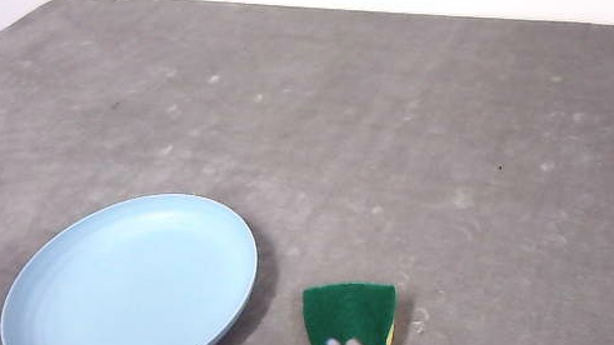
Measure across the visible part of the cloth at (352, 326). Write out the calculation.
Actual span ≈ 6.3 cm
Endpoints: (303, 326), (393, 327)
Span in the image = √((393 − 303)² + (327 − 326)²) = 90 px
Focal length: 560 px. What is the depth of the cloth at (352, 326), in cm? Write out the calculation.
Distance from the camera = focal length × actual span / span in the image = 560 × 6.3 / 90 = 39.2 cm
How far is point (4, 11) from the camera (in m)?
0.974
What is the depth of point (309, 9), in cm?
80.1
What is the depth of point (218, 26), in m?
0.799
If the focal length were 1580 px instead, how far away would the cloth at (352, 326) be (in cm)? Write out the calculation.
Distance from the camera = focal length × actual span / span in the image = 1580 × 6.3 / 90 = 110.6 cm
